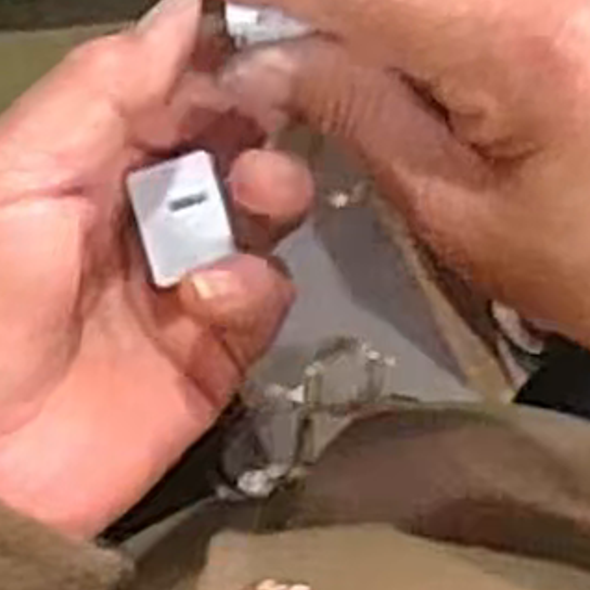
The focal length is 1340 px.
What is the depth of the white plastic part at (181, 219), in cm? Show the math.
Edge pixels: (166, 159), (196, 273)
Actual size ~ 2.6 cm
Apparent size = sqrt((196 - 166)**2 + (273 - 159)**2) = 118 px
Distance = focal length * actual size / apparent size = 1340 * 2.6 / 118 = 29.5 cm
